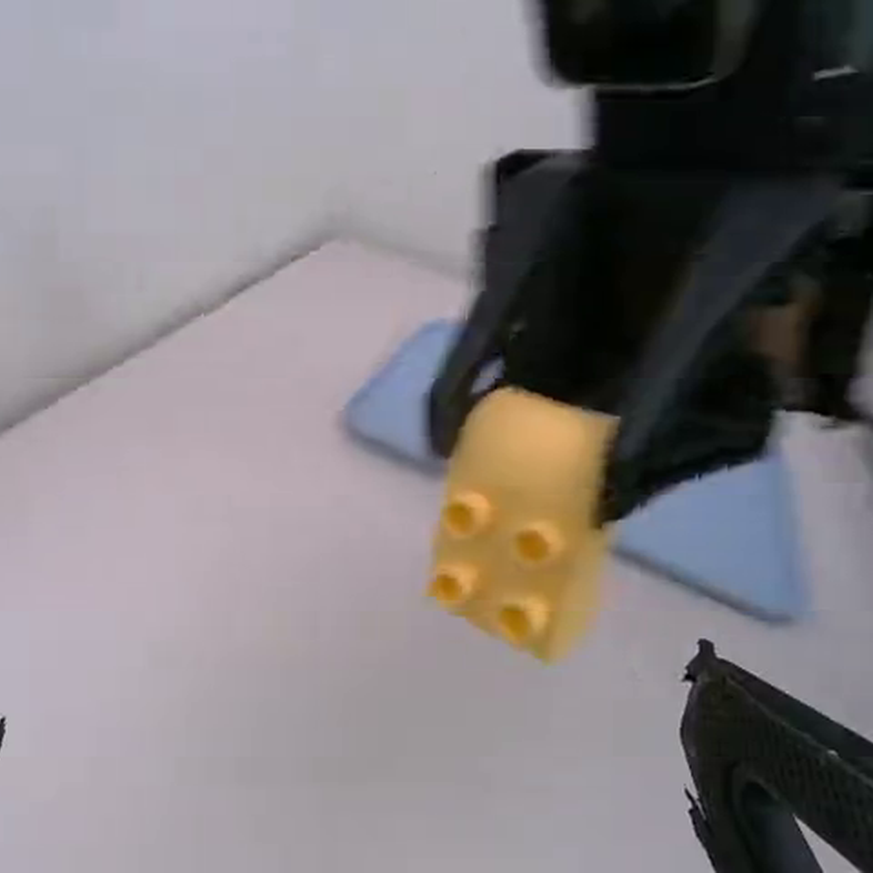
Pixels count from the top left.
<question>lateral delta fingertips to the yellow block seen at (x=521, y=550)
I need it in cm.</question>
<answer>3.4cm to the right.</answer>
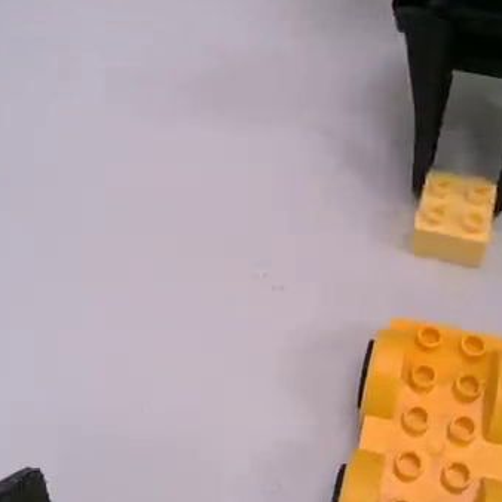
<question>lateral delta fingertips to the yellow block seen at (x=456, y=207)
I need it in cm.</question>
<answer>5.4cm to the right.</answer>
